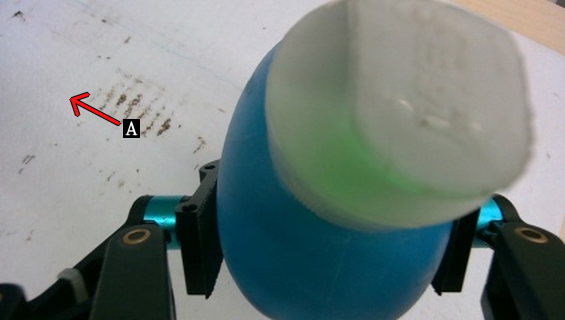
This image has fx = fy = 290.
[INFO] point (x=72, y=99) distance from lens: 23.7 cm
